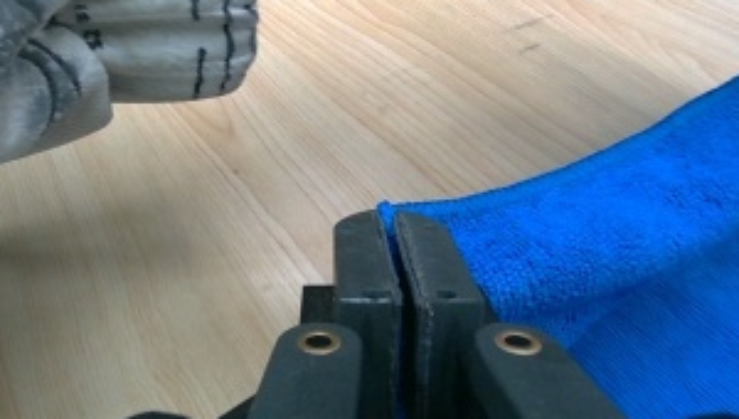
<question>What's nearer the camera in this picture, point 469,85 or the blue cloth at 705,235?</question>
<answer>The blue cloth at 705,235 sits closer.</answer>
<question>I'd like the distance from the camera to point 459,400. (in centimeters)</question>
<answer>Estimated at 7.7 cm.</answer>
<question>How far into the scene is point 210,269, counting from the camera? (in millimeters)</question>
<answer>Roughly 203 mm from the viewpoint.</answer>
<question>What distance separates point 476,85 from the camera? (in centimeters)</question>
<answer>The camera is 28.5 cm from point 476,85.</answer>
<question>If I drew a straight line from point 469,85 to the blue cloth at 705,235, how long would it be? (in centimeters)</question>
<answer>They're about 14.9 cm apart.</answer>
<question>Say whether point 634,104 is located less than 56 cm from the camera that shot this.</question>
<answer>Yes.</answer>
